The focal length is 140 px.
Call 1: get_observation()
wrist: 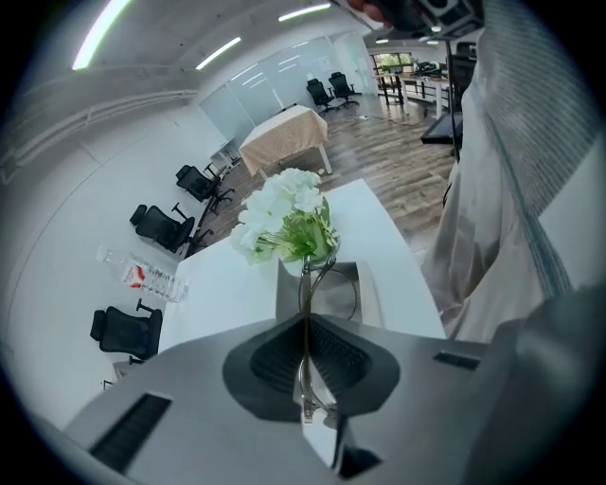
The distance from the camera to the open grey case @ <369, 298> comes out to 13.2 cm.
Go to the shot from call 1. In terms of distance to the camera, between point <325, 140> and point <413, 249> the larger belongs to point <325, 140>.
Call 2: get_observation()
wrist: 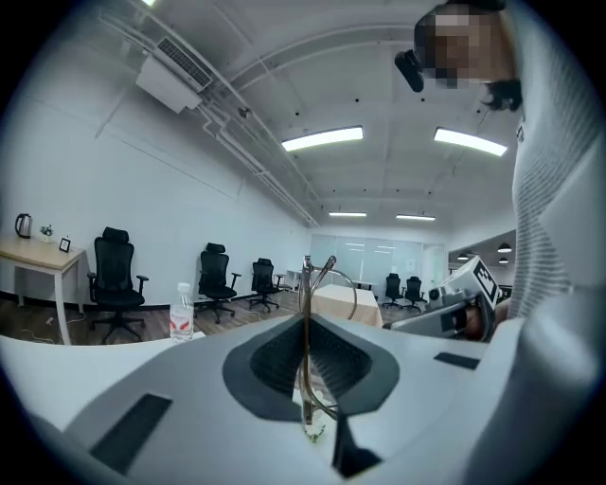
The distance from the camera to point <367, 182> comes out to 405.8 cm.
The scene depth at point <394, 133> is 215.7 cm.
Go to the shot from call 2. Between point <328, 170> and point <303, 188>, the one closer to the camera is point <328, 170>.
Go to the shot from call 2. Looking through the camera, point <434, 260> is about 370.1 cm away.
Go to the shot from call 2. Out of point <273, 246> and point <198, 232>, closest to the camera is point <198, 232>.
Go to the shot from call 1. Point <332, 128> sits 229.2 cm from the camera.
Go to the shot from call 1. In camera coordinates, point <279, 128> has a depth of 110.7 cm.
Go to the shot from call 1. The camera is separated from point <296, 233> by 17.4 cm.
